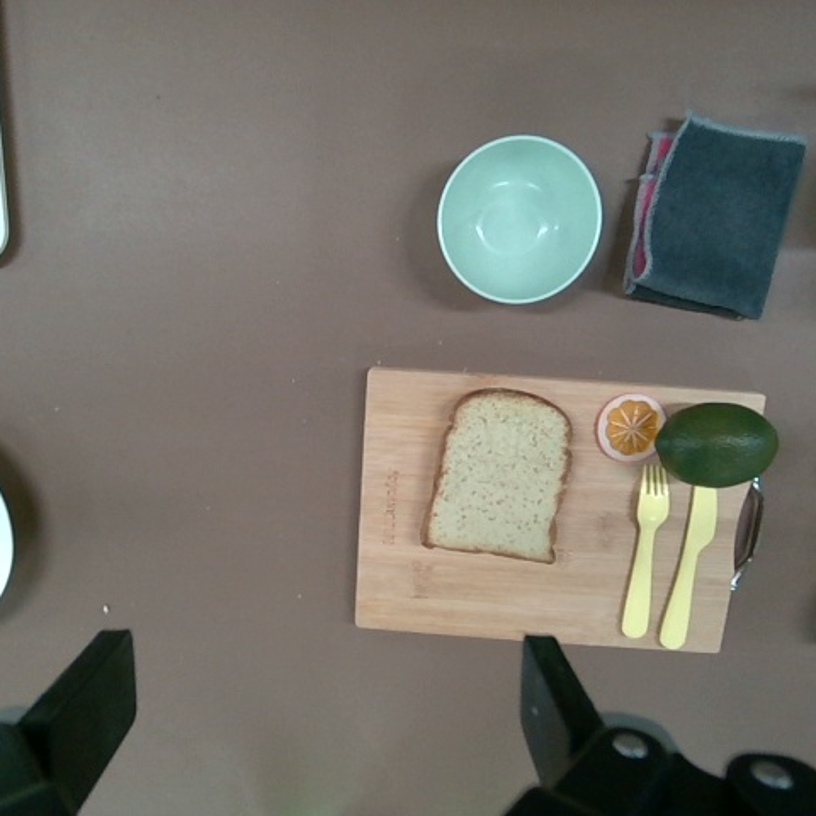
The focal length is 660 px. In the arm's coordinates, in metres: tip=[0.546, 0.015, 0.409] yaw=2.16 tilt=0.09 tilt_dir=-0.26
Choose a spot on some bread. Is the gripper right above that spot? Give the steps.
Bread: at (504, 468)
Going straight down, the gripper lands at: (392, 398)
Offset right in the picture ≈ 0.093 m
Offset up in the picture ≈ -0.056 m
Picture right, in the arm's axes = (cos(yaw), sin(yaw)) = (cos(2.16), sin(2.16)) = (-0.556, 0.831)
Picture up, in the arm's axes = (-sin(yaw), cos(yaw)) = (-0.831, -0.556)
Move = offset right × picture right + offset up × picture up = 0.093 × (-0.556, 0.831) + (-0.056) × (-0.831, -0.556) = (-0.005, 0.108) m
Goal = tip + move = (0.546, 0.015) + (-0.005, 0.108) = (0.541, 0.123) m
Distance to move = √((-0.005)² + 0.108²) = 0.108 m
Lined up (within 0.02 m)? 0.108 ≥ 0.02, so no
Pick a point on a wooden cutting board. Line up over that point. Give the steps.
Wooden cutting board: at (413, 587)
Going straight down, the gripper lands at: (392, 398)
Offset right in the picture ≈ 0.017 m
Offset up in the picture ≈ -0.174 m
Picture right, in the arm's axes = (cos(yaw), sin(yaw)) = (cos(2.16), sin(2.16)) = (-0.556, 0.831)
Picture up, in the arm's axes = (-sin(yaw), cos(yaw)) = (-0.831, -0.556)
Move = offset right × picture right + offset up × picture up = 0.017 × (-0.556, 0.831) + (-0.174) × (-0.831, -0.556) = (0.135, 0.111) m
Goal = tip + move = (0.546, 0.015) + (0.135, 0.111) = (0.681, 0.126) m
Distance to move = √(0.135² + 0.111²) = 0.175 m
Already lined up (within 0.02 m)? 0.175 ≥ 0.02, so no
